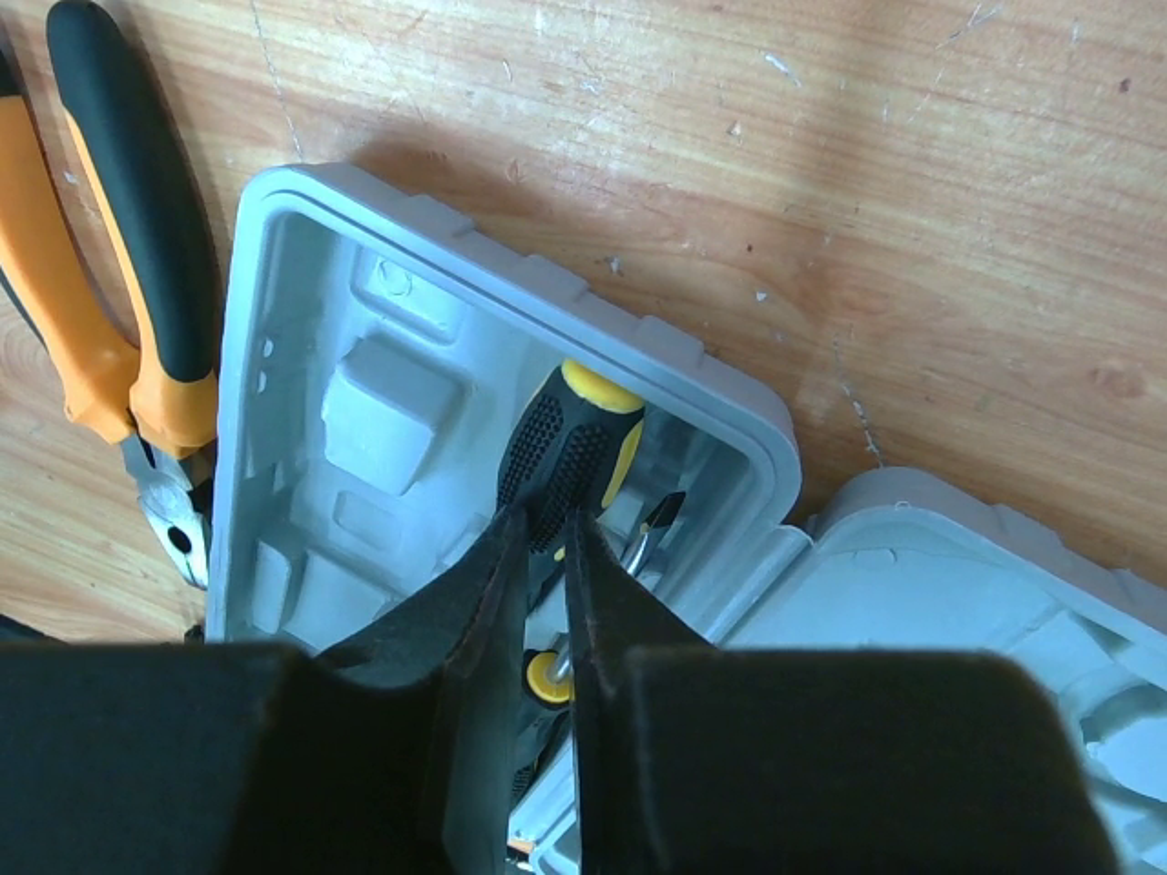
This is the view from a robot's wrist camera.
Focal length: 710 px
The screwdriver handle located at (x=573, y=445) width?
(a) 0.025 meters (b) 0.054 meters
a
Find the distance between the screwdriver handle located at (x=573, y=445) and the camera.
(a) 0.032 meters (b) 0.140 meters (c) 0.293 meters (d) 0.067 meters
b
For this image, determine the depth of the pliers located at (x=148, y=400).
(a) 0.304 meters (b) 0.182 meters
b
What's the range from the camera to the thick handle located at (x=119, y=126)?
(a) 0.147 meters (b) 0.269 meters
a
